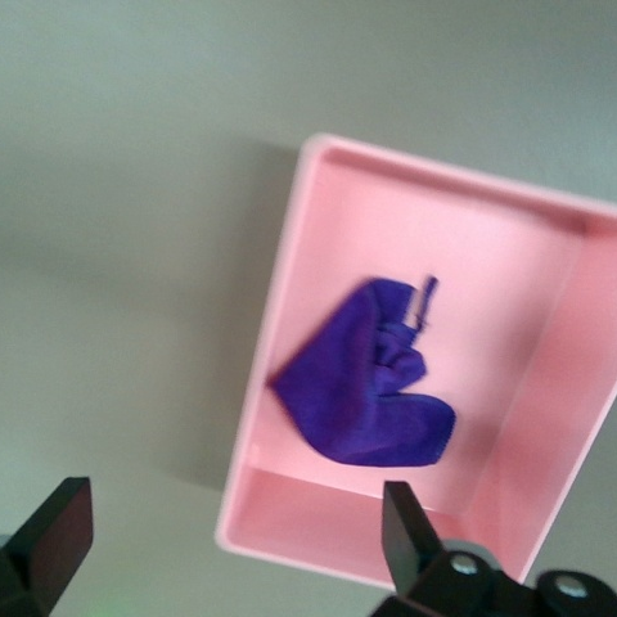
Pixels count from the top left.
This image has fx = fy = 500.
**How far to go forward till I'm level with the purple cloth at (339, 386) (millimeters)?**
258 millimeters

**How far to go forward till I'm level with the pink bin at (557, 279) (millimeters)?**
255 millimeters

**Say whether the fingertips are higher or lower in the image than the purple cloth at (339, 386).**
Lower

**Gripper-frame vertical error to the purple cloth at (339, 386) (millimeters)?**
35 millimeters down

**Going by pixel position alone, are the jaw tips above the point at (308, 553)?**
Yes

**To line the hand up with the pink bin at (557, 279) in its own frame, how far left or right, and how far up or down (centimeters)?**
24.8 centimeters right and 5.6 centimeters up

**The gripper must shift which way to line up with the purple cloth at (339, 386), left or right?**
Right

